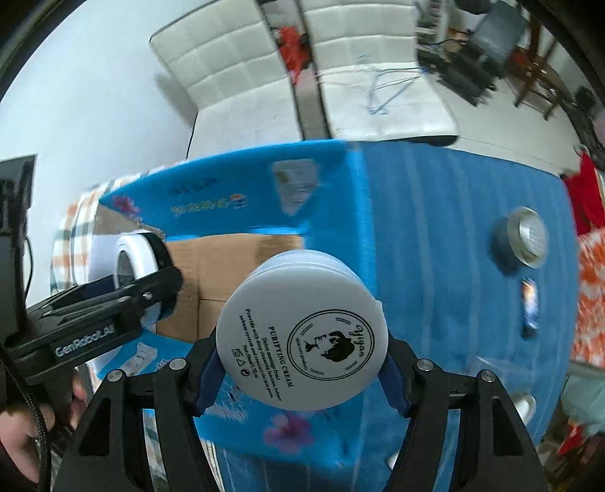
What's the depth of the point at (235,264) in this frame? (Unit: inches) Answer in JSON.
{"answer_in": 10.9}
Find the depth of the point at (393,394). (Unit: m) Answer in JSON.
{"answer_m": 0.072}
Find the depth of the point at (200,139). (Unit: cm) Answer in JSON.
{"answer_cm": 70.6}
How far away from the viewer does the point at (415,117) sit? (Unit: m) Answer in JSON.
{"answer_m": 0.538}
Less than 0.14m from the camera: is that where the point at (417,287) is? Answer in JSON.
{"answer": false}
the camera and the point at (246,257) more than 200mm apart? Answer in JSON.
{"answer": true}
